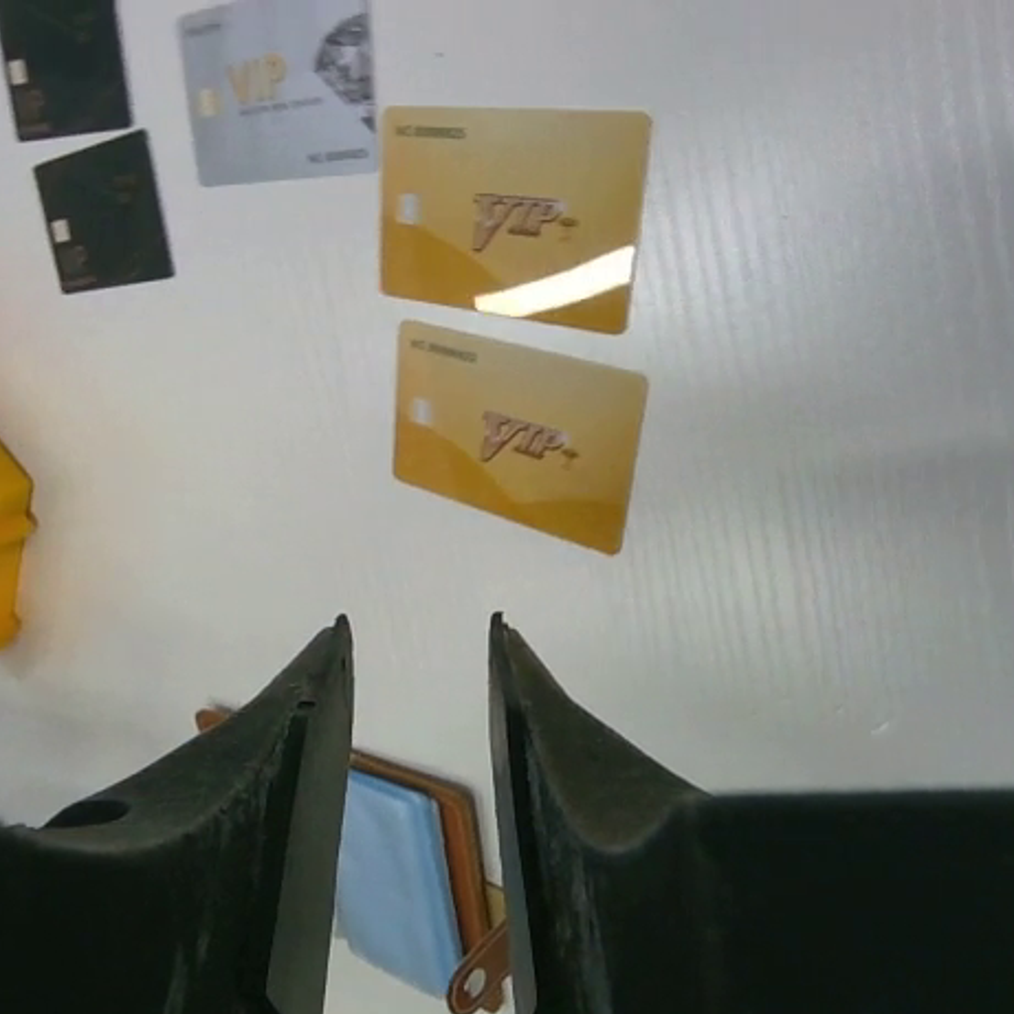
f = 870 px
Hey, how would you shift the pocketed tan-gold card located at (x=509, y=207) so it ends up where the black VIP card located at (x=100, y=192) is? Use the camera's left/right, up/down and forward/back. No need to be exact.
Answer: 16 cm to the left, then 5 cm up, then 11 cm forward.
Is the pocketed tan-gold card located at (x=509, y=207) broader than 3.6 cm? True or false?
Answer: True.
